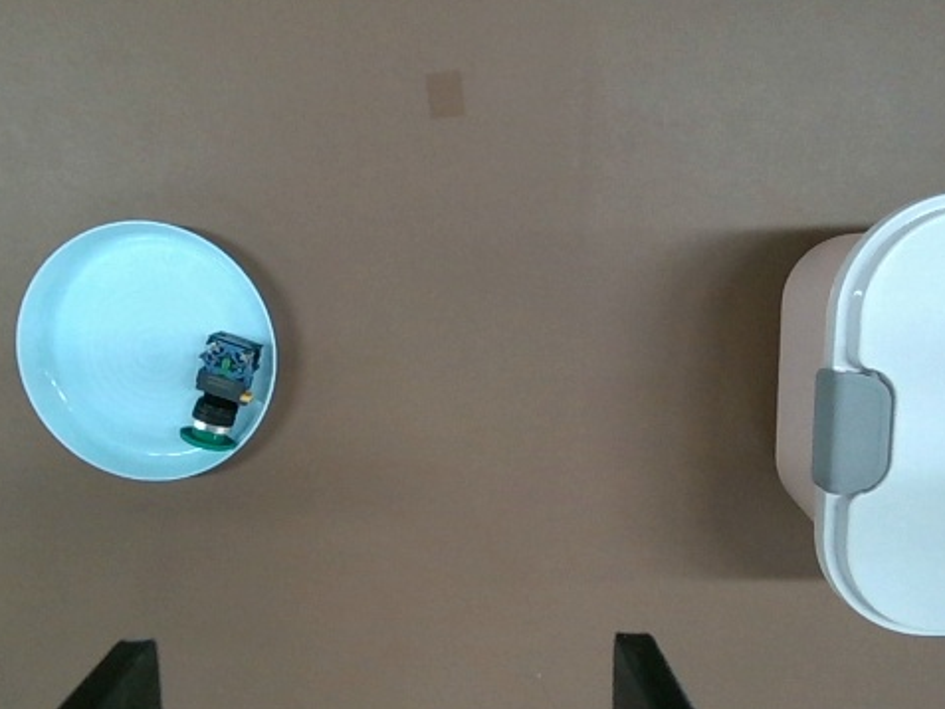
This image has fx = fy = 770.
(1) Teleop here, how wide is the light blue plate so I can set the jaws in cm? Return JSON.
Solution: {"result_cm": 18.4}
